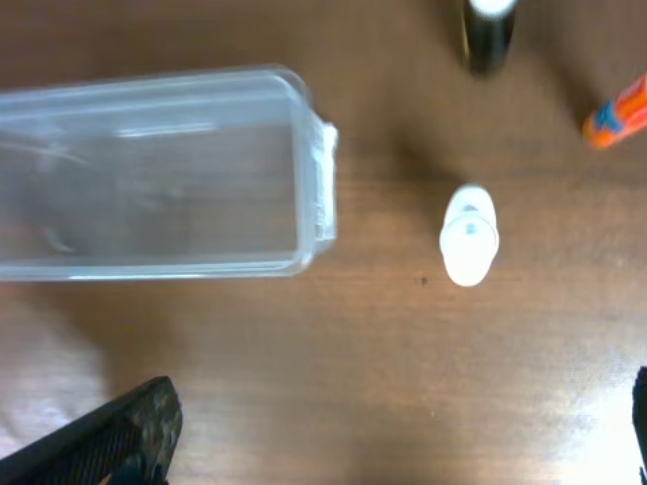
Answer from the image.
Trimming the image from the top edge downward, which of the white cap seen at (468, 235) or the dark bottle seen at (480, 46) stays visible longer? the white cap
Moving the dark bottle seen at (480, 46) the greatest distance sideways to touch a side border, which border, right or left, would it touch? left
If this image were a map with north pointing up, which of the white cap seen at (468, 235) or the dark bottle seen at (480, 46) would lie further north? the dark bottle
